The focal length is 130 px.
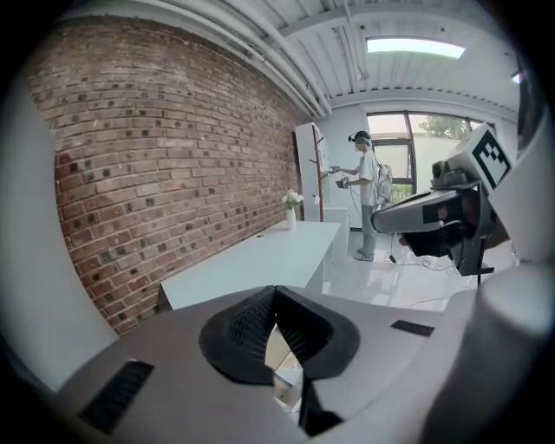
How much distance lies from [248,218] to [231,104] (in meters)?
0.937

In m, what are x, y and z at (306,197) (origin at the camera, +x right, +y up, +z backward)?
(0.405, 0.362, -1.762)

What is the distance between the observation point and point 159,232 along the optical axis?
521 mm

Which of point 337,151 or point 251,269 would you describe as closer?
point 251,269

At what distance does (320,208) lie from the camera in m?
1.437

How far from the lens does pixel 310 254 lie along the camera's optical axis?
68.1 centimetres

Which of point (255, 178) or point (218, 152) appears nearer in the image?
point (218, 152)

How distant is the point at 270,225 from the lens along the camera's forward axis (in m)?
1.286

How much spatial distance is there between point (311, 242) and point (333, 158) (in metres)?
2.388

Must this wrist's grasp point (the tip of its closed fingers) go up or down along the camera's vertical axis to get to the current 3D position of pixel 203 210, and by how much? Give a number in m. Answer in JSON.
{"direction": "up", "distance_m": 0.132}

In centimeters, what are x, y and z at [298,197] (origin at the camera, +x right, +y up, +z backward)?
(16.2, 19.7, -96.2)

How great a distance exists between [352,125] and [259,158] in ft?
7.922

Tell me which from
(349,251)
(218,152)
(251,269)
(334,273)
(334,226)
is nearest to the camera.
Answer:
(251,269)

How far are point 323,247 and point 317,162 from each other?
97.0 cm

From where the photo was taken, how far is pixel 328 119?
2.257 metres

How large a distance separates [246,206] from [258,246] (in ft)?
1.140

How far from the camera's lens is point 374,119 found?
2012 millimetres

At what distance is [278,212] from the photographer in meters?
1.405

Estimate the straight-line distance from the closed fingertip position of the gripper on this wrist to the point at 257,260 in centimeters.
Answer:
60.4

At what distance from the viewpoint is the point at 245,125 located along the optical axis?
3.050 feet

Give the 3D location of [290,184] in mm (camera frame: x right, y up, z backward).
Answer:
(161, 486, -1579)

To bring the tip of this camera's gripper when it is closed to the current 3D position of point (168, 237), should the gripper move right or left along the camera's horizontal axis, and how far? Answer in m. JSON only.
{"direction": "left", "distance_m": 0.560}

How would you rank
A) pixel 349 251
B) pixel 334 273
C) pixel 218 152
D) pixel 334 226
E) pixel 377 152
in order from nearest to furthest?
1. pixel 218 152
2. pixel 334 226
3. pixel 334 273
4. pixel 349 251
5. pixel 377 152

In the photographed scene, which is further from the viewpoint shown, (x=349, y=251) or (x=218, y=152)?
(x=349, y=251)

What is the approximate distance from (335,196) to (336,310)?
2872mm

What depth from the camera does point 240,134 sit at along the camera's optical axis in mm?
899

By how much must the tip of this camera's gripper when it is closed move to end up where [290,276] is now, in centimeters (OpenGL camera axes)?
(4.7, -17.0, -42.3)
